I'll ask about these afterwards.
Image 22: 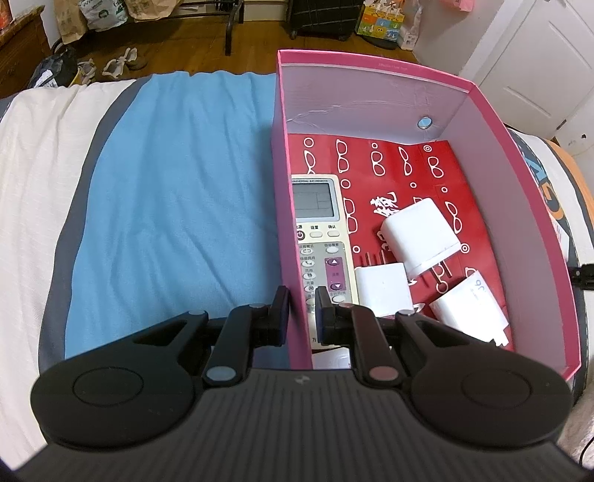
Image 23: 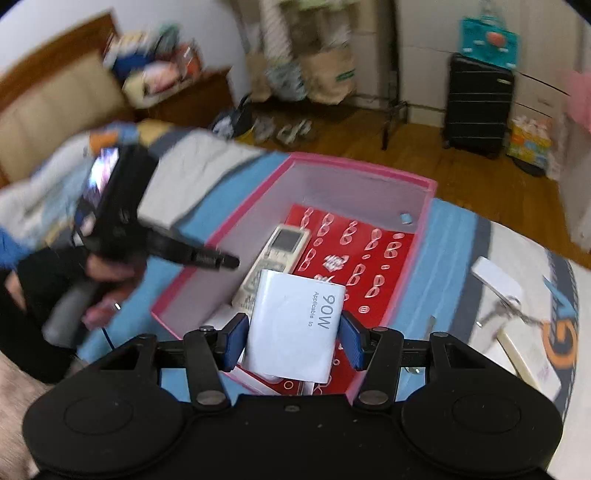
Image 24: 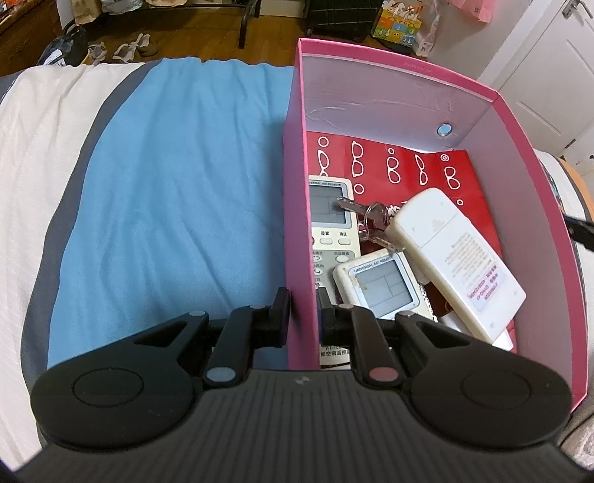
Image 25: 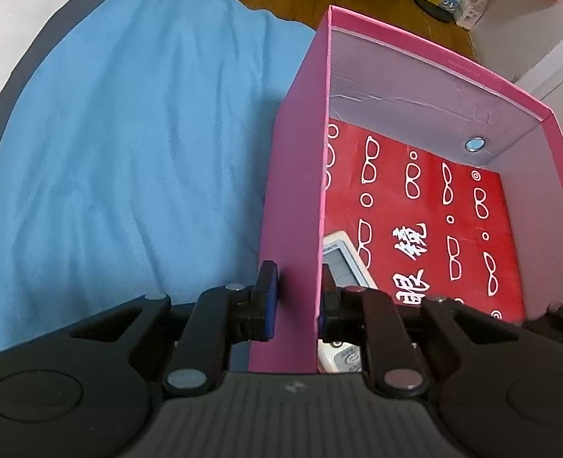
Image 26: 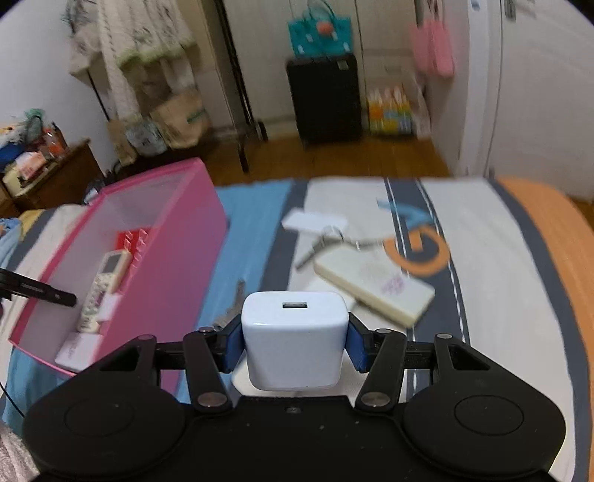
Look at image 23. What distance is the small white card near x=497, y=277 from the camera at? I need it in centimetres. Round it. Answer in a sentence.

I'd estimate 30 cm.

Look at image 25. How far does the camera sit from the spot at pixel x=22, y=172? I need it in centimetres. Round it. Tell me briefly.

Looks like 19 cm.

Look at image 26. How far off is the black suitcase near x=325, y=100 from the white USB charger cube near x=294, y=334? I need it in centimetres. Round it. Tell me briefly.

Looks like 142 cm.

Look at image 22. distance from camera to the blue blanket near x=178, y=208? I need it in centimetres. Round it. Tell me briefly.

Somewhere near 23 cm.

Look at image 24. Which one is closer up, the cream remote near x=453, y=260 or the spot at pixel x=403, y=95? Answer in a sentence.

The cream remote near x=453, y=260 sits closer.

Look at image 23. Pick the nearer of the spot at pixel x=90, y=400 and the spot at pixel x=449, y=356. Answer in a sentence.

That would be the spot at pixel x=90, y=400.

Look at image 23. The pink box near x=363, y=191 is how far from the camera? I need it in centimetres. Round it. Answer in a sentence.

That's 36 cm.

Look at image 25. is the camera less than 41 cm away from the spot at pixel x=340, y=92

Yep.

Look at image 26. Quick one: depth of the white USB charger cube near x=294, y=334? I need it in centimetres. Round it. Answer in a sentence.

It's about 11 cm away.

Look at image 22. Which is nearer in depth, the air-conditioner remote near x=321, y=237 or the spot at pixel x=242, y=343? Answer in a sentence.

The spot at pixel x=242, y=343 is nearer.

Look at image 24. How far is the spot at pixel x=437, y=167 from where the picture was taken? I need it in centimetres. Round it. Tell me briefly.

About 26 cm.

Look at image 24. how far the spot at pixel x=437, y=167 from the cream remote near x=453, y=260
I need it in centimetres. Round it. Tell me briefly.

Around 13 cm, point to point.

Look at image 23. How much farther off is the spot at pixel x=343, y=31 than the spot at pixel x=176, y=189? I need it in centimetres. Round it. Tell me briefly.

Looks like 58 cm.

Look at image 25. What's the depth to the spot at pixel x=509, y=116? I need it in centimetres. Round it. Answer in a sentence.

The depth is 23 cm.

